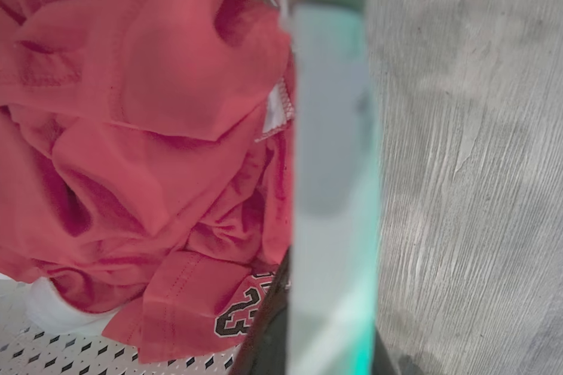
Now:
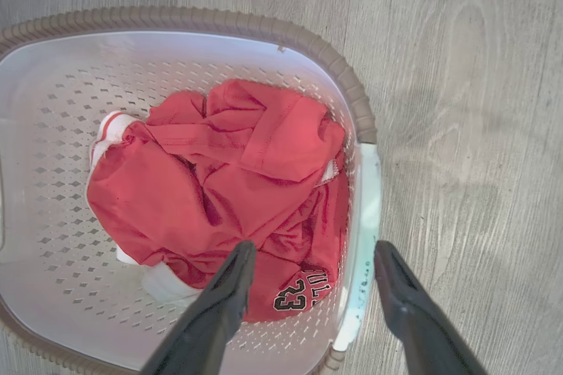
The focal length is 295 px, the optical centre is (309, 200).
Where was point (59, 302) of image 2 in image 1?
hidden
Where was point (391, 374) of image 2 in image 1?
[410, 260]
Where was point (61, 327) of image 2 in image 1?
hidden
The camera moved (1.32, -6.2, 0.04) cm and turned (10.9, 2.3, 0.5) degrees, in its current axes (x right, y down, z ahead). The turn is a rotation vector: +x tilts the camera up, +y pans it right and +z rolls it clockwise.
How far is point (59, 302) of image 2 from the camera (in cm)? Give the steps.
In image 1: hidden, so can't triangulate
Estimated depth ≈ 26.0 cm
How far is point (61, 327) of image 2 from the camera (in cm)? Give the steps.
In image 1: hidden, so can't triangulate
Estimated depth ≈ 23.9 cm
